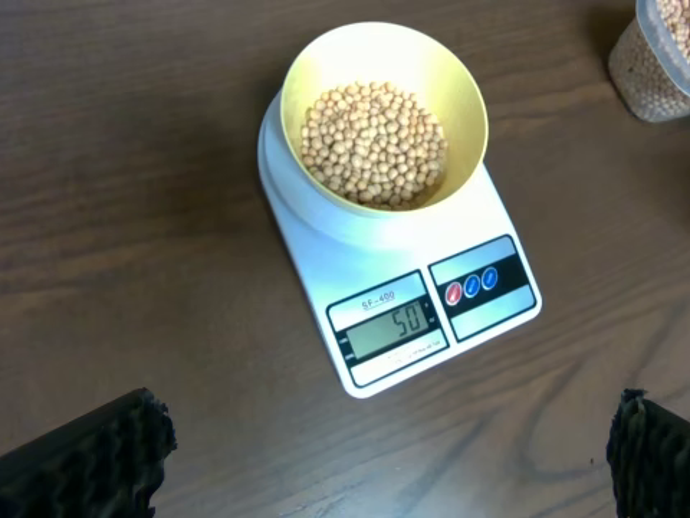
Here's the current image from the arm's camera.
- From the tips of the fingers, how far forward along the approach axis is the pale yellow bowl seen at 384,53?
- Roughly 9.7 in.
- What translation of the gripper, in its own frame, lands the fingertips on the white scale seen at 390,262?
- Left 0.1 in, down 2.5 in, forward 7.9 in.
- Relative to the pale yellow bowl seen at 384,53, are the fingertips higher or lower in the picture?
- Lower.
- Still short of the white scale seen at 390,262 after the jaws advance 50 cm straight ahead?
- No.
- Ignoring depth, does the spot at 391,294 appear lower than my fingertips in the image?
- No.
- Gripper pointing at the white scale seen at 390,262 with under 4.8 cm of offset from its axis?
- No.
